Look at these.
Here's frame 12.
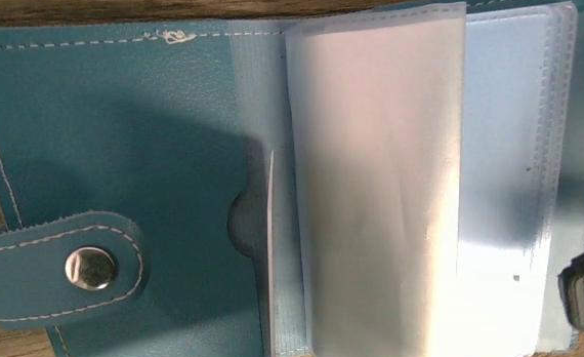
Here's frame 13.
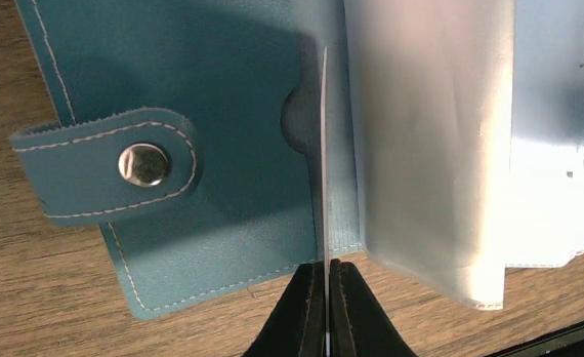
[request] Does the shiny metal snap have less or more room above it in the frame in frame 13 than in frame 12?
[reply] Less
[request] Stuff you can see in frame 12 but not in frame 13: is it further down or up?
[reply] Up
